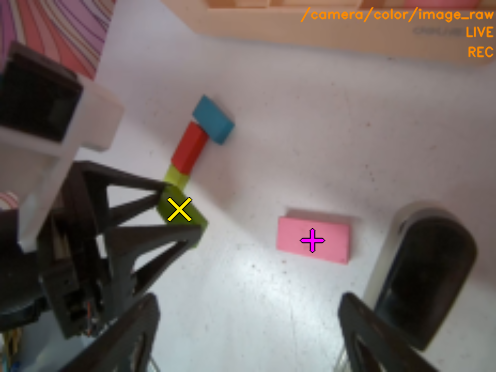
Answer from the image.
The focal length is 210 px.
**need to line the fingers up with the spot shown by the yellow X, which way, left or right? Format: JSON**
{"answer": "left"}

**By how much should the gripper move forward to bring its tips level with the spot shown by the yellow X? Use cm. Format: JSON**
{"answer_cm": 10.8}

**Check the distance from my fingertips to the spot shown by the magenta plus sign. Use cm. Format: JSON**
{"answer_cm": 9.7}

